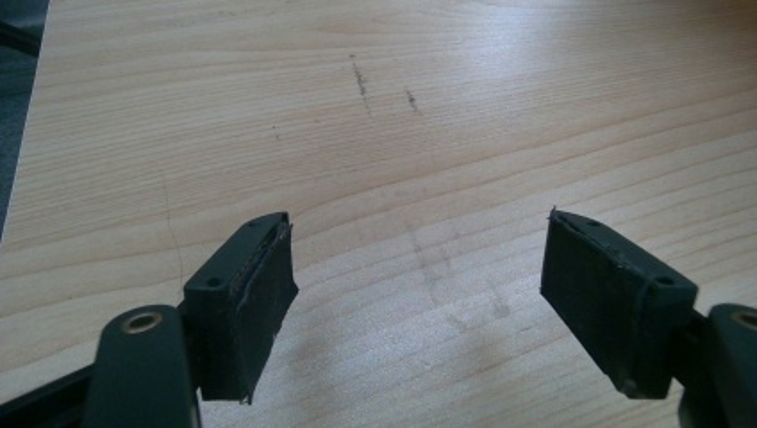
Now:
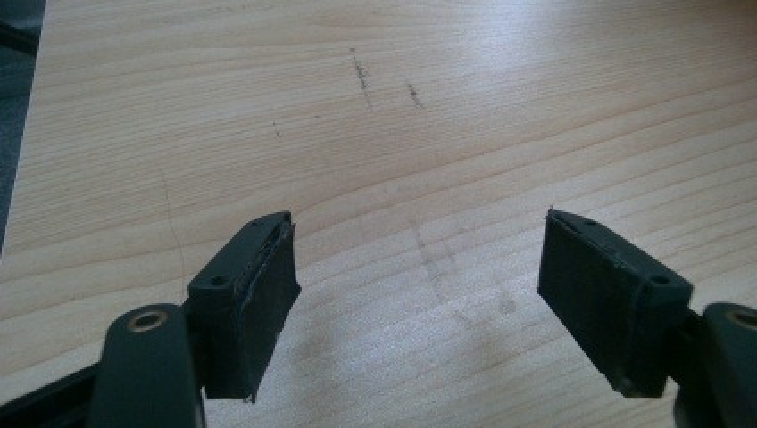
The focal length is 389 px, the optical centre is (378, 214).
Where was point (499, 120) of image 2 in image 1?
[495, 127]
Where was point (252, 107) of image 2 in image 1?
[252, 111]
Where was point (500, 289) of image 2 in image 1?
[494, 294]
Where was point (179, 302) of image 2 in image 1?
[175, 303]
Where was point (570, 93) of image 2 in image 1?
[565, 103]
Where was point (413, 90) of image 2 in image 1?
[411, 96]
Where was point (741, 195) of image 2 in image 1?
[730, 205]
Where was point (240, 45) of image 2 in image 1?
[241, 49]
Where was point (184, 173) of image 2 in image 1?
[184, 175]
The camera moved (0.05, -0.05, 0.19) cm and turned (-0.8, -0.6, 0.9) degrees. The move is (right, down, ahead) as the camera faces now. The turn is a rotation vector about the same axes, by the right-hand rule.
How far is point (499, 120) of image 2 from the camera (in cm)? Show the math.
Same point in image 1: (495, 127)
Lens distortion: small
With the camera's turn undone = (495, 127) rotated by (0.8, 0.6, -0.9) degrees = (498, 119)
Parallax in x = 498 - 499 = -1 px, too small to triangulate
Depth ≈ 16.6 cm
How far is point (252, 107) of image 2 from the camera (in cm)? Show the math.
Same point in image 1: (252, 111)
Lens distortion: small
With the camera's turn undone = (252, 111) rotated by (0.8, 0.6, -0.9) degrees = (254, 107)
Parallax in x = 254 - 252 = 2 px, too small to triangulate
Depth ≈ 16.9 cm
